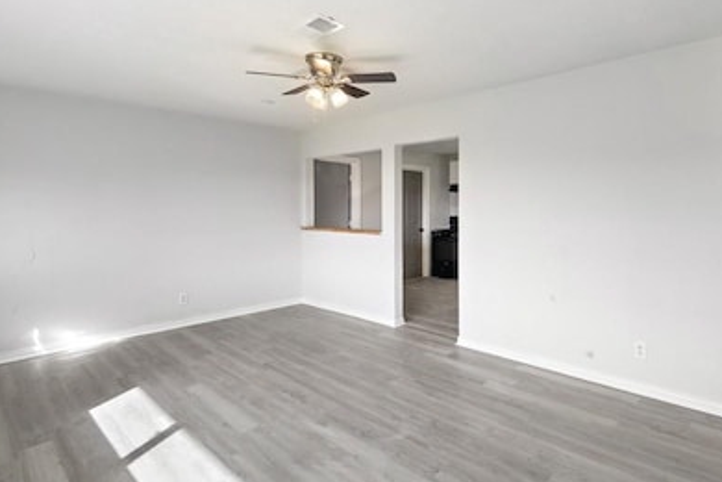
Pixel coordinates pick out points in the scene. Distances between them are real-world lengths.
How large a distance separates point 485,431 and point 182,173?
4129mm

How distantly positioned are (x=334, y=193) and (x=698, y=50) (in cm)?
494

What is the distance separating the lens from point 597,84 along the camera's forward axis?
2876 mm

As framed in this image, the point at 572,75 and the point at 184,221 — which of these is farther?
the point at 184,221

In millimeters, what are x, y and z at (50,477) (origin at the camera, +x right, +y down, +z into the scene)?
(-1494, 1145, 2367)

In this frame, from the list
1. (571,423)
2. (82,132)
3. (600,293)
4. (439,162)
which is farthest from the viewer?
(439,162)

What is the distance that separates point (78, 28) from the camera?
2.64 meters

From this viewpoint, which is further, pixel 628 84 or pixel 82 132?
pixel 82 132

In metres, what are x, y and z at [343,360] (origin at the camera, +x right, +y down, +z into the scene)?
(-0.10, 1.01, 3.75)

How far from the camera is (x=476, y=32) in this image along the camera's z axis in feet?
7.91

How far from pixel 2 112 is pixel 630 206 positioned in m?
5.27

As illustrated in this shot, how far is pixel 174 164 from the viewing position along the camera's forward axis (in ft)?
16.0

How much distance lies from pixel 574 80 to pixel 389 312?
118 inches

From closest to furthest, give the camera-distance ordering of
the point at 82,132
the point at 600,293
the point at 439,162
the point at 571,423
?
the point at 571,423
the point at 600,293
the point at 82,132
the point at 439,162

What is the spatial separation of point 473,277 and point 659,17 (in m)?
2.45

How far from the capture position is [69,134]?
4.29 meters

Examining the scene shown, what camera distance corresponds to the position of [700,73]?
2.38 m

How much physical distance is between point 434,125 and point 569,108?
1377 mm

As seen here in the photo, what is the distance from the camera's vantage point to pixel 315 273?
19.0 feet

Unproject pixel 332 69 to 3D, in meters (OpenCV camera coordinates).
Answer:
(-0.17, -1.17, 2.78)

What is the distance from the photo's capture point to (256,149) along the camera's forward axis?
547 centimetres

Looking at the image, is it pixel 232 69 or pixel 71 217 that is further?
pixel 71 217

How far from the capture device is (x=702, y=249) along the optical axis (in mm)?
2471
